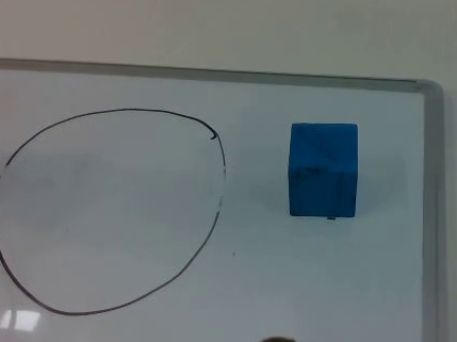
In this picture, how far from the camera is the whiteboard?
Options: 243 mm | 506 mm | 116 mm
506 mm
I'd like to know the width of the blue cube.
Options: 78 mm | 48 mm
48 mm
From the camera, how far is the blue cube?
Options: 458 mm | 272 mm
458 mm
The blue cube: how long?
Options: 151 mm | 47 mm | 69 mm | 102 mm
69 mm
